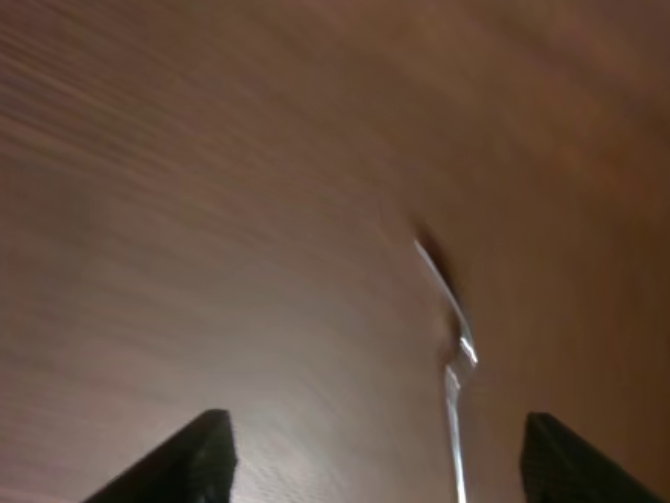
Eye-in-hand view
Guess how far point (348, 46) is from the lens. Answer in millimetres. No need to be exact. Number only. 219
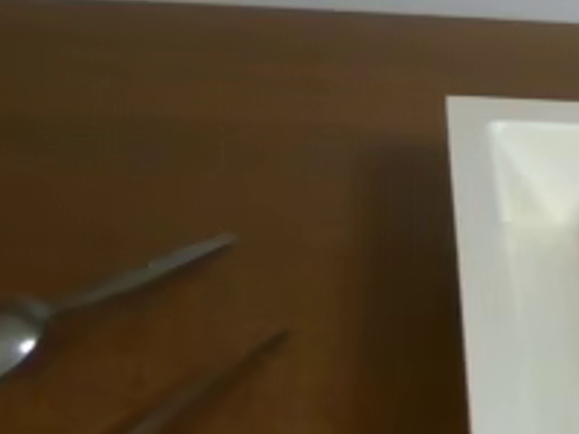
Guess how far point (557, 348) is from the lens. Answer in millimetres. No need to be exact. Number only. 358
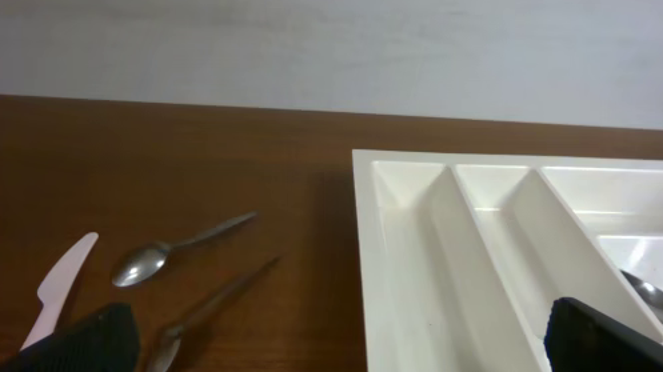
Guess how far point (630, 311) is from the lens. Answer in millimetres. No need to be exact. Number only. 269
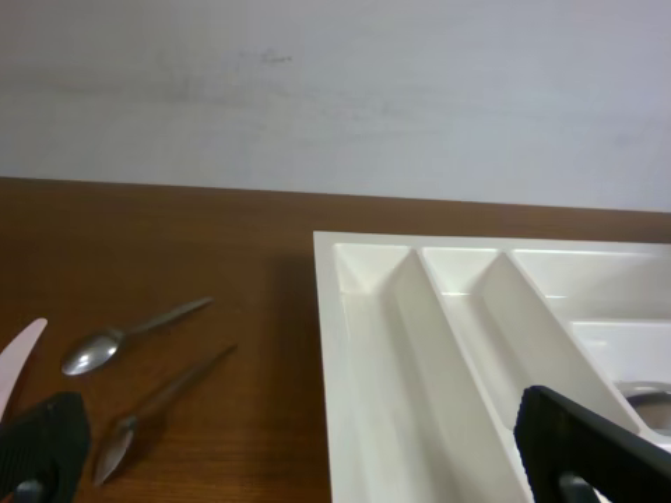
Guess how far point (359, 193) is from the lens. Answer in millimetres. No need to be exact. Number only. 622
